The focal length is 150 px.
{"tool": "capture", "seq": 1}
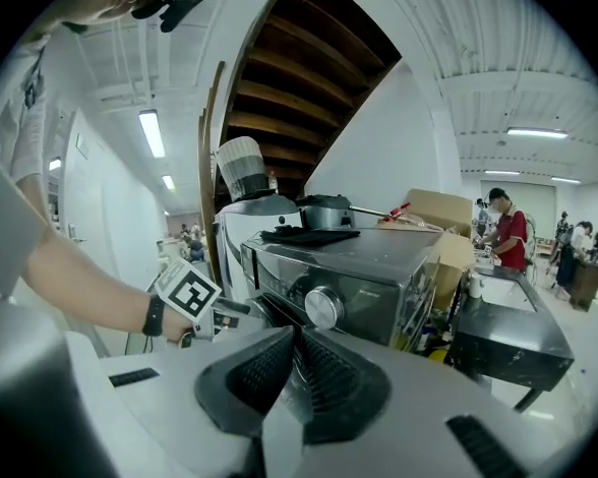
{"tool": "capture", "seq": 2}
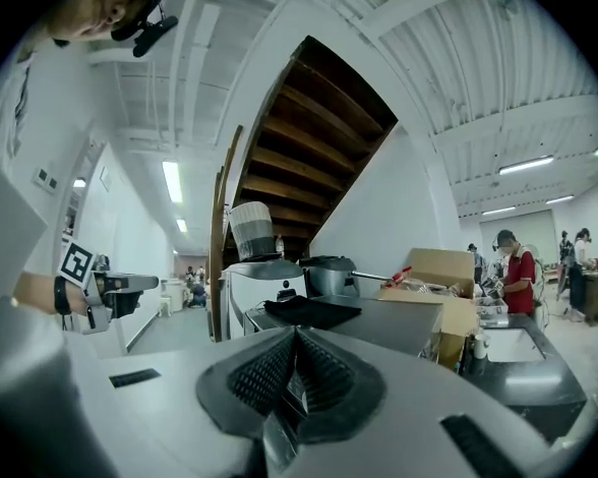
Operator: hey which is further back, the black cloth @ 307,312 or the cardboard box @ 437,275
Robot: the cardboard box
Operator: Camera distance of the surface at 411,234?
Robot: 1.33 meters
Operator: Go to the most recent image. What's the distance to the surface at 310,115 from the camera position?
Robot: 1.11 meters
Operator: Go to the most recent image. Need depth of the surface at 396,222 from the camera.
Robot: 1.45 meters
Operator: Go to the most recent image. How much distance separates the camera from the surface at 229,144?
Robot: 1.46 meters
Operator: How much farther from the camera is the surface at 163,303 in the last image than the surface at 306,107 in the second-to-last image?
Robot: 1.30 meters
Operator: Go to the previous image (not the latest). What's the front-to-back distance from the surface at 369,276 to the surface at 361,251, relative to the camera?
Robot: 0.12 meters
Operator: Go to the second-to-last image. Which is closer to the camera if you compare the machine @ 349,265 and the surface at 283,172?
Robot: the machine @ 349,265
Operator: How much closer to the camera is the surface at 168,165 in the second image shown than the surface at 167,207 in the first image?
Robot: 2.01 meters
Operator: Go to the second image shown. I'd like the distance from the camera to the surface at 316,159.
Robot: 1.49 meters
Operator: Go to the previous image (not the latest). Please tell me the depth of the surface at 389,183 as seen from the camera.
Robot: 1.40 meters
